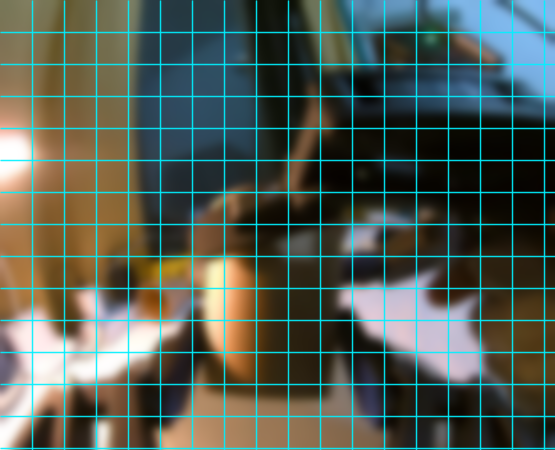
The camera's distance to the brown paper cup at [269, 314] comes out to 3.5 in.
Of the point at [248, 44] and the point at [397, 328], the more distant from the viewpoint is the point at [248, 44].
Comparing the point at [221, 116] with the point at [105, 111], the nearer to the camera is the point at [105, 111].
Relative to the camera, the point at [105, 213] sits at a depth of 17.2 in.
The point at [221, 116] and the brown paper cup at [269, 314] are 43.6 in apart.
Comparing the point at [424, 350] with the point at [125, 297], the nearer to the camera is the point at [424, 350].
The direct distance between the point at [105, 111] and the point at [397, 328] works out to 22.5 in.
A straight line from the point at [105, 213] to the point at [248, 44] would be 47.6 in long.
